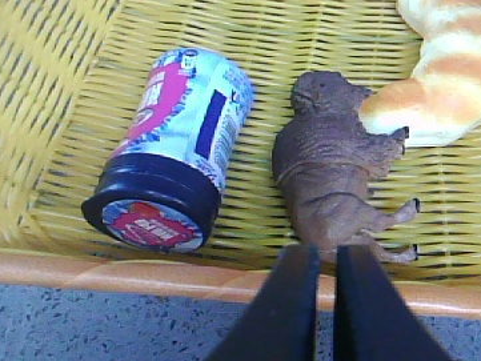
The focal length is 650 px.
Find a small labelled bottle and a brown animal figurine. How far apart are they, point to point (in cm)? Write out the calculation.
Small labelled bottle: pixel (153, 201), depth ≈ 24.2 cm
Brown animal figurine: pixel (325, 159), depth ≈ 28.2 cm
Gap across the image ≈ 6.5 cm
Depth gap = 28.2 − 24.2 = 4.0 cm
Distance = √(gap across the image² + depth gap²) = √(6.5² + 4.0²) = 7.6 cm
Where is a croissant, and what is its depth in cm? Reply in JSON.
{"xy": [465, 75], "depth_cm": 30.4}
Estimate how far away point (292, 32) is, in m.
0.361
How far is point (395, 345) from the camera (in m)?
0.081
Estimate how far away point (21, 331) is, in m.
0.270
